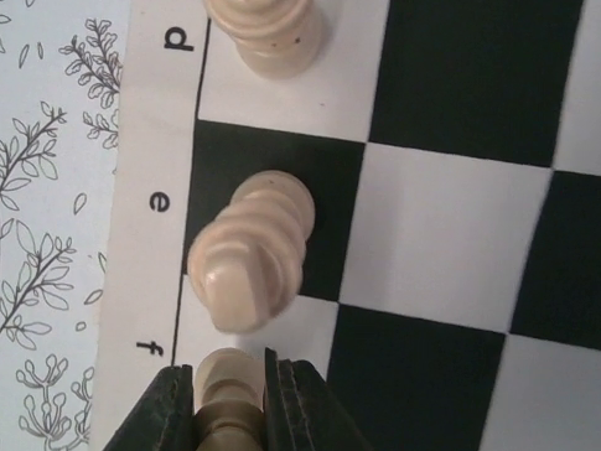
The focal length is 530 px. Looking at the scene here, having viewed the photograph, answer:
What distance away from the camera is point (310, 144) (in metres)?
0.12

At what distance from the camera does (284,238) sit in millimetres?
78

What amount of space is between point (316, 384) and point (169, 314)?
0.197 feet

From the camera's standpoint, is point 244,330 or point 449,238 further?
point 449,238

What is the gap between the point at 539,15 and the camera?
0.361ft

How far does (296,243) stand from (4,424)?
0.11 m

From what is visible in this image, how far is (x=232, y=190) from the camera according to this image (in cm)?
12.0

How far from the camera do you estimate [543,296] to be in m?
0.12

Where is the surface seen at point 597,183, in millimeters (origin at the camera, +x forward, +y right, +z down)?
(116, 60, -9)

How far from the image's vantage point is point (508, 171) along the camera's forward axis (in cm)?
11.7

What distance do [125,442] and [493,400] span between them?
0.09 metres

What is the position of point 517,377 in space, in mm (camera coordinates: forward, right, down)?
(126, 47, 34)

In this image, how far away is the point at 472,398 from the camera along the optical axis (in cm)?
12.8

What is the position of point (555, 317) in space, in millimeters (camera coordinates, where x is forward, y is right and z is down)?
(123, 54, 20)

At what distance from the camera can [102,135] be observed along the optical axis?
0.394ft

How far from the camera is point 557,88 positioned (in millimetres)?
113

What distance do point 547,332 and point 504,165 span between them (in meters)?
0.04

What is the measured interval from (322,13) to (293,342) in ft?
0.24

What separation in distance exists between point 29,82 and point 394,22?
8.4 centimetres

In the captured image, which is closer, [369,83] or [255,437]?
[255,437]

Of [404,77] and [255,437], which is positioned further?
[404,77]
